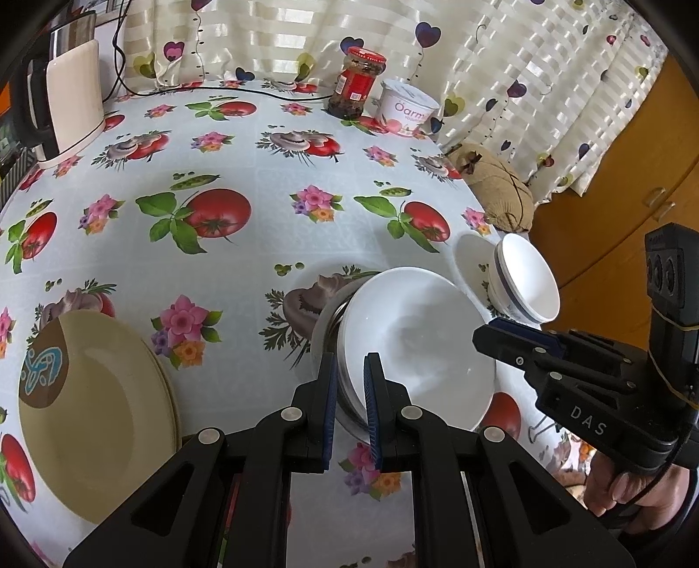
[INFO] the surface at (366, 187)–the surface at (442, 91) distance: 13.7 inches.
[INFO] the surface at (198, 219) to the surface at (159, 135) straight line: 7.7 inches.
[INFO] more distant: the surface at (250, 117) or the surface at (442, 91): The surface at (442, 91).
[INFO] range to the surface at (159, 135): 10.1 inches.
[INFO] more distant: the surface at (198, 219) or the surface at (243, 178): The surface at (243, 178).
